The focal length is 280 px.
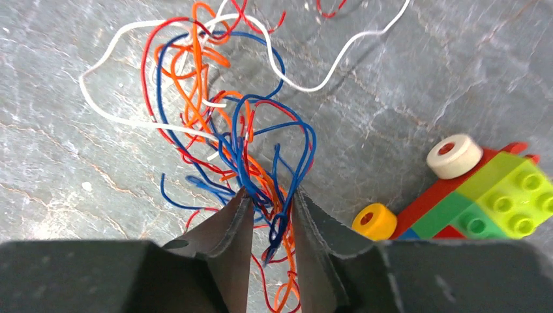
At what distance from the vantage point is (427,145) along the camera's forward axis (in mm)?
182

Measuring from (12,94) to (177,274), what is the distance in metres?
0.229

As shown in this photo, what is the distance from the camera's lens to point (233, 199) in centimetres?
12.0

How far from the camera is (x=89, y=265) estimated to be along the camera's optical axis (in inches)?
1.27

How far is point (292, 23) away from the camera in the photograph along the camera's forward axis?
17.2 centimetres

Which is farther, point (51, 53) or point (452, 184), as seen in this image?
point (51, 53)

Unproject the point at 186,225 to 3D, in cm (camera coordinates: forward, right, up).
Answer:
(20.4, -6.4, -5.0)

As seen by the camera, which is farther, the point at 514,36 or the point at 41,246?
the point at 514,36

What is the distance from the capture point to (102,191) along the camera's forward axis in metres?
0.202

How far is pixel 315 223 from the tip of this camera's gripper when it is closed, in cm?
6.0

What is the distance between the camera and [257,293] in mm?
212

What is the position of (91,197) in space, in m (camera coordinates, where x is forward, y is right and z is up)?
(0.204, -0.134, -0.030)

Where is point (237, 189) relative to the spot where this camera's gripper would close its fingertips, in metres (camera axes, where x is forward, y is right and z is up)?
(0.046, -0.025, -0.005)

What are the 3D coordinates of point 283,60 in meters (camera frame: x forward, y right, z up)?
(0.177, 0.006, 0.060)

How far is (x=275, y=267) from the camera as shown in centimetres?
20.7

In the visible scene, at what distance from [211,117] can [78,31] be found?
0.333 ft

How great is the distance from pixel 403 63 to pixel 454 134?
5.7 cm

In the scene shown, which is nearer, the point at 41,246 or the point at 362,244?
the point at 41,246

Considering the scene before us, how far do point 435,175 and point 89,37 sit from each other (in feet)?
0.799

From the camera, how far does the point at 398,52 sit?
6.76 inches

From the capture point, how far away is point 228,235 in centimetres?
8.2

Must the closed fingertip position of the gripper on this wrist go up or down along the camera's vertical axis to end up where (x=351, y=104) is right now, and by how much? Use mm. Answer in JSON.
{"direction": "up", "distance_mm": 51}

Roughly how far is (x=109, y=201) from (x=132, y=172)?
0.030 m

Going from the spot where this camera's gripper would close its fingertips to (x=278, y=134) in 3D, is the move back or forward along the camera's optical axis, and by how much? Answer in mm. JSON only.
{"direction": "forward", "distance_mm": 37}

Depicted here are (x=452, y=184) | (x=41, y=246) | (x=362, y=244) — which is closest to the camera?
(x=41, y=246)

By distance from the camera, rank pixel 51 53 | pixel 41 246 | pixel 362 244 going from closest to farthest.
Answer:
pixel 41 246
pixel 362 244
pixel 51 53
